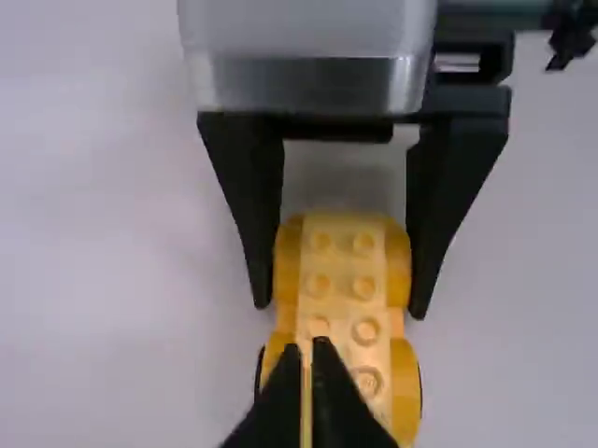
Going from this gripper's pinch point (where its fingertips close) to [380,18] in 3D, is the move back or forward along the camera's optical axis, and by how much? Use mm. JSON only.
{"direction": "back", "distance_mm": 38}

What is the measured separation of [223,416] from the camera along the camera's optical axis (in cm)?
15.1

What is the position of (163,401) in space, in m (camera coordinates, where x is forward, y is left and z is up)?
(0.154, 0.061, -0.074)

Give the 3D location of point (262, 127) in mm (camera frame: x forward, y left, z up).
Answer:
(132, 16, 36)

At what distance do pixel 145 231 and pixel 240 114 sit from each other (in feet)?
0.339

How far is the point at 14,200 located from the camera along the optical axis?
0.199 metres

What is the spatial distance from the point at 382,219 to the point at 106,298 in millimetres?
135

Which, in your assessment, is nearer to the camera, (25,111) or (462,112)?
(462,112)

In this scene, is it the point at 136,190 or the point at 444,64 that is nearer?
the point at 444,64

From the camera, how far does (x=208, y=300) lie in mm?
173

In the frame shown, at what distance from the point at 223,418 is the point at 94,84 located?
0.720ft

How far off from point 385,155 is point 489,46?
9.6 cm

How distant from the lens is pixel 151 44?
252 mm

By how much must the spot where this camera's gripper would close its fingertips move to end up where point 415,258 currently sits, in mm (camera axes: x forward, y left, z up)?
(47, -42, 23)

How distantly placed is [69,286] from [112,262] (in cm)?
2.2

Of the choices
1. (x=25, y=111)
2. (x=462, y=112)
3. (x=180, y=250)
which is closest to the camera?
(x=462, y=112)

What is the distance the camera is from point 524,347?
0.160 metres

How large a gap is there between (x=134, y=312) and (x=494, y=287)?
0.171 metres

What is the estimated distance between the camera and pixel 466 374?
0.512 ft

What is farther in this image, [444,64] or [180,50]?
[180,50]

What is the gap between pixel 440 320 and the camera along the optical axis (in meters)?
0.166

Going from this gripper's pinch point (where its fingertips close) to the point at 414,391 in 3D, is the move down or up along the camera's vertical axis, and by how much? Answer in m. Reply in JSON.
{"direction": "down", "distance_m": 0.023}

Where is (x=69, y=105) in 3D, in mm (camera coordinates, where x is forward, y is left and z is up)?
(229, 150, 77)

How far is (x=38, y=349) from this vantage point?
0.538 ft

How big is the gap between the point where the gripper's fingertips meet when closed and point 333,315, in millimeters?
35

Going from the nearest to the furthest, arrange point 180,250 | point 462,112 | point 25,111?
point 462,112, point 180,250, point 25,111

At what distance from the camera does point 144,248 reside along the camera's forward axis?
185 mm
